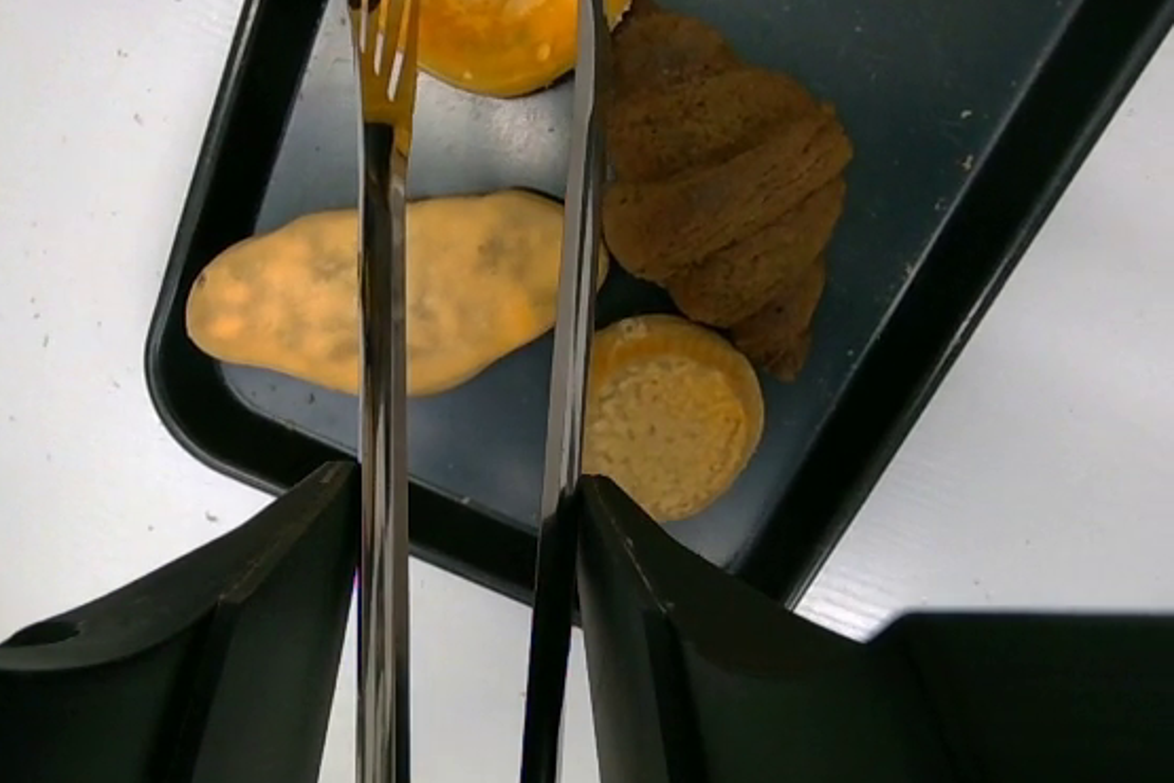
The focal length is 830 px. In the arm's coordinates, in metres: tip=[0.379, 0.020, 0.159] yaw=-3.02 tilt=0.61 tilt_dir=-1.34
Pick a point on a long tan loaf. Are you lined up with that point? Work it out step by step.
Long tan loaf: pixel (286, 301)
Spot straight below the gripper: (508, 350)
Offset right in the image ≈ -0.067 m
Offset up in the image ≈ 0.015 m
Image right, in the arm's axes = (cos(yaw), sin(yaw)) = (cos(-3.02), sin(-3.02)) = (-0.993, -0.121)
Image up, in the arm's axes = (-sin(yaw), cos(yaw)) = (0.121, -0.993)
Move = offset right * image right + offset up * image up = -0.067 * (-0.993, -0.121) + 0.015 * (0.121, -0.993) = (0.068, -0.007) m
New position = tip + move = (0.379, 0.020) + (0.068, -0.007) = (0.447, 0.013) m
Length of the move = sqrt(0.068^2 + (-0.007)^2) = 0.068 m
Lined up (within 0.02 m)? 0.068 >= 0.02, so no
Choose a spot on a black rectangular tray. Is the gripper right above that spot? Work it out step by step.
Black rectangular tray: pixel (942, 26)
Spot straight below the gripper: (508, 350)
Offset right in the image ≈ 0.126 m
Offset up in the image ≈ 0.095 m
Image right, in the arm's axes = (cos(yaw), sin(yaw)) = (cos(-3.02), sin(-3.02)) = (-0.993, -0.121)
Image up, in the arm's axes = (-sin(yaw), cos(yaw)) = (0.121, -0.993)
Move = offset right * image right + offset up * image up = 0.126 * (-0.993, -0.121) + 0.095 * (0.121, -0.993) = (-0.114, -0.110) m
New position = tip + move = (0.379, 0.020) + (-0.114, -0.110) = (0.265, -0.090) m
Length of the move = sqrt((-0.114)^2 + (-0.110)^2) = 0.158 m
Lined up (within 0.02 m)? 0.158 >= 0.02, so no
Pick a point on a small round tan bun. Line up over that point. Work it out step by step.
Small round tan bun: pixel (677, 417)
Spot straight below the gripper: (508, 350)
Offset right in the image ≈ 0.051 m
Offset up in the image ≈ -0.018 m
Image right, in the arm's axes = (cos(yaw), sin(yaw)) = (cos(-3.02), sin(-3.02)) = (-0.993, -0.121)
Image up, in the arm's axes = (-sin(yaw), cos(yaw)) = (0.121, -0.993)
Move = offset right * image right + offset up * image up = 0.051 * (-0.993, -0.121) + (-0.018) * (0.121, -0.993) = (-0.053, 0.012) m
New position = tip + move = (0.379, 0.020) + (-0.053, 0.012) = (0.326, 0.032) m
Length of the move = sqrt((-0.053)^2 + 0.012^2) = 0.054 m
Lined up before moving (within 0.02 m)? 0.054 >= 0.02, so no
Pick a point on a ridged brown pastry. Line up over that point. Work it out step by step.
Ridged brown pastry: pixel (730, 174)
Spot straight below the gripper: (508, 350)
Offset right in the image ≈ 0.059 m
Offset up in the image ≈ 0.053 m
Image right, in the arm's axes = (cos(yaw), sin(yaw)) = (cos(-3.02), sin(-3.02)) = (-0.993, -0.121)
Image up, in the arm's axes = (-sin(yaw), cos(yaw)) = (0.121, -0.993)
Move = offset right * image right + offset up * image up = 0.059 * (-0.993, -0.121) + 0.053 * (0.121, -0.993) = (-0.052, -0.060) m
New position = tip + move = (0.379, 0.020) + (-0.052, -0.060) = (0.327, -0.040) m
Length of the move = sqrt((-0.052)^2 + (-0.060)^2) = 0.079 m
Lined up before moving (within 0.02 m)? 0.079 >= 0.02, so no
